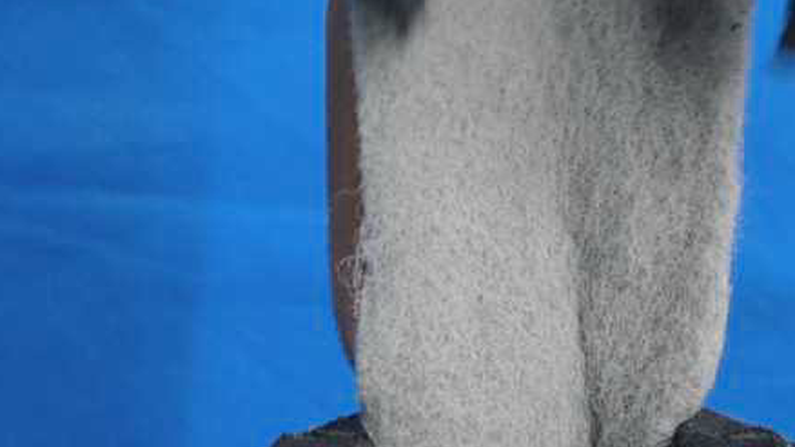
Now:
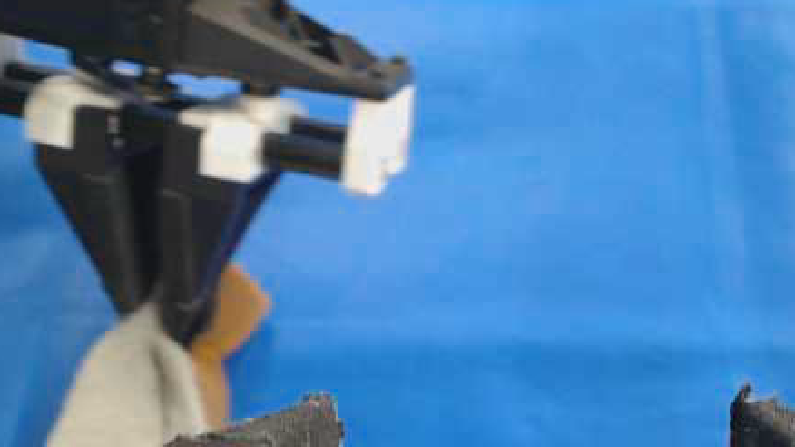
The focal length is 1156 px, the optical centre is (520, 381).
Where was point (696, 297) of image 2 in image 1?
out of view
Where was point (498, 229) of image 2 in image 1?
hidden
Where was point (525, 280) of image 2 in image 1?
hidden
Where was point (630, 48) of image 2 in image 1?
out of view
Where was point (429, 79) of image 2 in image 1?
out of view
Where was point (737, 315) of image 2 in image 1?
out of view
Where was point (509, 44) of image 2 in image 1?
out of view
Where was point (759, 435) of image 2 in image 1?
on the gripper
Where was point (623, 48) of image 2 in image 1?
out of view
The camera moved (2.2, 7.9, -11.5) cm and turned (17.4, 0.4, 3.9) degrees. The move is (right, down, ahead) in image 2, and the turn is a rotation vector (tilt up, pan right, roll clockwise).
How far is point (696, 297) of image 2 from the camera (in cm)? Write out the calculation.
In image 1: out of view, so can't triangulate
Depth ≈ 44.0 cm
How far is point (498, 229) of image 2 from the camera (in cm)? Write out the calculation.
In image 1: hidden, so can't triangulate
Depth ≈ 45.9 cm
